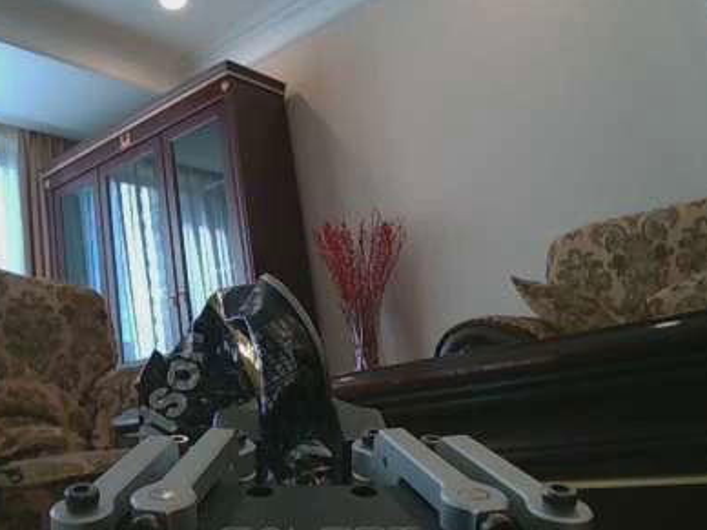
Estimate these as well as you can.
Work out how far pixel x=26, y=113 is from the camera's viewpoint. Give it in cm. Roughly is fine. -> 382
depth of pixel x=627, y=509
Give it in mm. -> 533
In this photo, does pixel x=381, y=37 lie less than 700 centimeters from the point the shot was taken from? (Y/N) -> Y
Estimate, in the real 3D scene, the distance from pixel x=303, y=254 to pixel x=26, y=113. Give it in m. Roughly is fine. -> 1.85
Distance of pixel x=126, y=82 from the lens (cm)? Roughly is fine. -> 365
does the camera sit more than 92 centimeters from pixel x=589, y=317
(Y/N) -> Y
